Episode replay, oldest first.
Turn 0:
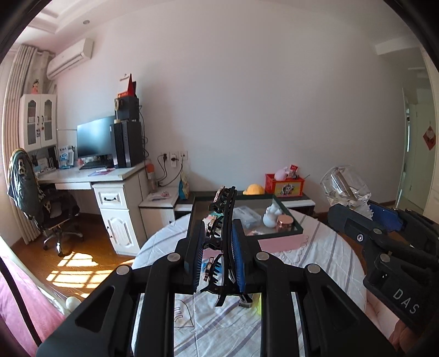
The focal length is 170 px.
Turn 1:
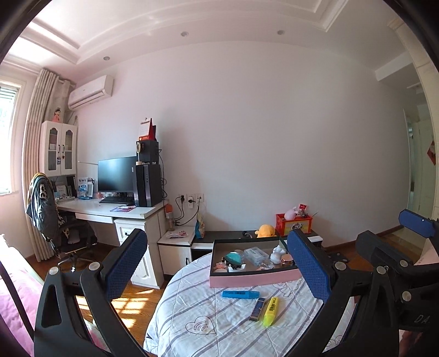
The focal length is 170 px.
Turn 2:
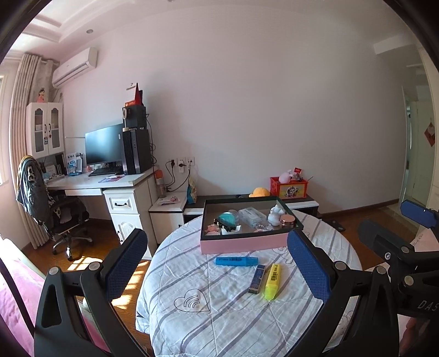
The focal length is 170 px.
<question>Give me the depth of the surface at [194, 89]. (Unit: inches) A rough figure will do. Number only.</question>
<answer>57</answer>
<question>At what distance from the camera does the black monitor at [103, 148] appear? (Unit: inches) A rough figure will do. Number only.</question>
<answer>56</answer>
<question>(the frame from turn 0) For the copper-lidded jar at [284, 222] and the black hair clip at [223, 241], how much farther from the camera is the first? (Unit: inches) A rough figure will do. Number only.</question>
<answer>12</answer>
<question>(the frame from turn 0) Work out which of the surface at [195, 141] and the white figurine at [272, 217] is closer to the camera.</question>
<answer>white figurine at [272, 217]</answer>
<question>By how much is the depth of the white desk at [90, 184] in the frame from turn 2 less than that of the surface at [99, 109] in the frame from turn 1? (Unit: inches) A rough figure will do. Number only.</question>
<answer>23</answer>
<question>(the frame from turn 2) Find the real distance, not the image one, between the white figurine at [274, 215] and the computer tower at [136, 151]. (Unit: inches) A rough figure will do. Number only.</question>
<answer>46</answer>
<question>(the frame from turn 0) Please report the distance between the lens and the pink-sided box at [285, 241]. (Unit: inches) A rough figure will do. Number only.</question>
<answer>14</answer>
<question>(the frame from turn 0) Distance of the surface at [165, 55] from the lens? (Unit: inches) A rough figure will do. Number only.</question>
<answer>50</answer>
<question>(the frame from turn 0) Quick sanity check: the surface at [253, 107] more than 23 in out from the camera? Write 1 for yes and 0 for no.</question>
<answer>1</answer>
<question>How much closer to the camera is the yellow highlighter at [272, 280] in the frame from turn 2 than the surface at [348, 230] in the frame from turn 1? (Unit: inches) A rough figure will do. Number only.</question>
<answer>52</answer>
